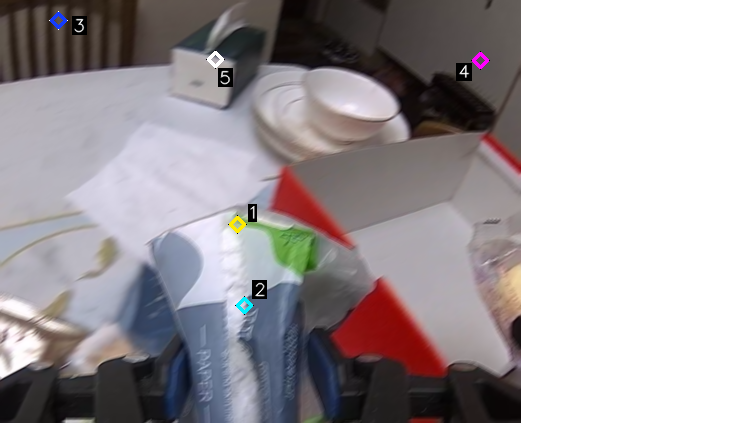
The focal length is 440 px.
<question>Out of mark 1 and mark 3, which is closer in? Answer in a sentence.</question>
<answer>Comparing how far mark 1 and mark 3 are from the camera, the nearer is mark 1.</answer>
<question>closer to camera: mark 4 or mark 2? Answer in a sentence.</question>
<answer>Measured from the camera, the closer of mark 4 and mark 2 is mark 2.</answer>
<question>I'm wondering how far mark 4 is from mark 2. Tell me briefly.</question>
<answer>The distance separating mark 2 and mark 4 is roughly 87.6 in.</answer>
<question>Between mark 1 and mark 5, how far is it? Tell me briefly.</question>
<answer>distance from mark 5 to mark 1 is roughly 17.1 in</answer>
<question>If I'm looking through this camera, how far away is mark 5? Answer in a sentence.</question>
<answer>The distance between the camera and mark 5 comes out to 20.5 in.</answer>
